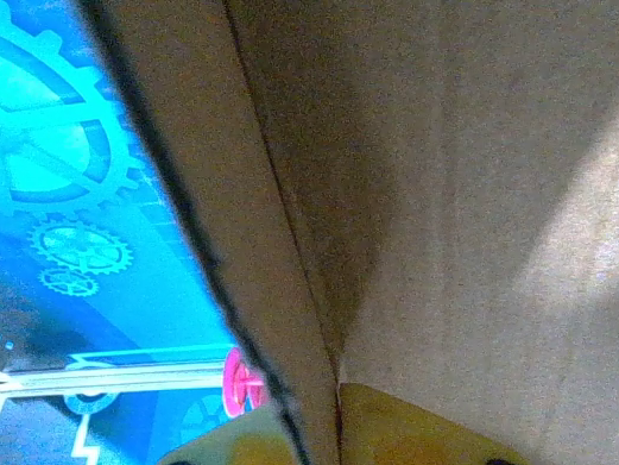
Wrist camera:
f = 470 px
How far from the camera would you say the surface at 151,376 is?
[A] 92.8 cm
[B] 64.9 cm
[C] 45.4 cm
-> [A] 92.8 cm
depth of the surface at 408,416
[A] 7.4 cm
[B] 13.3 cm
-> [A] 7.4 cm
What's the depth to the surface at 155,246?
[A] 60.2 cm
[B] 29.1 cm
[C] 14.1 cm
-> [A] 60.2 cm
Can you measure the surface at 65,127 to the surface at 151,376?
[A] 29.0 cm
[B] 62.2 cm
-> [B] 62.2 cm
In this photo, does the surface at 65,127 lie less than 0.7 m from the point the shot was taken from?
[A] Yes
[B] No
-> [A] Yes
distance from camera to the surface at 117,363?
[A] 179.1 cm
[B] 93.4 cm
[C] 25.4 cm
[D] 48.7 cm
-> [B] 93.4 cm
